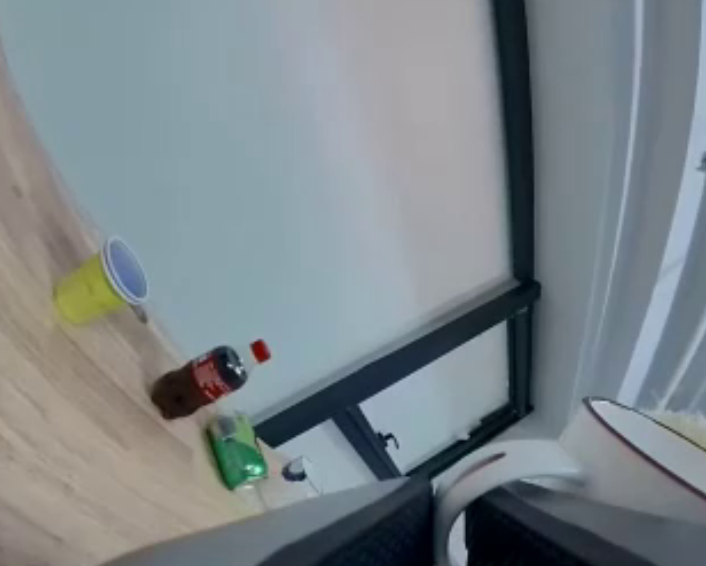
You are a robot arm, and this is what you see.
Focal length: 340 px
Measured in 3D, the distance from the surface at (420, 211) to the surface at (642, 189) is 70.5 cm.
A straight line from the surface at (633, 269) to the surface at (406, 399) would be 98.9 cm long.
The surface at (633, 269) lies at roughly 94.8 cm from the camera.
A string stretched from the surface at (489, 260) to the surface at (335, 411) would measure 76.9 cm.
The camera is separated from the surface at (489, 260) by 119.7 cm.
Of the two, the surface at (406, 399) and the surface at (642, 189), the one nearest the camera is the surface at (642, 189).
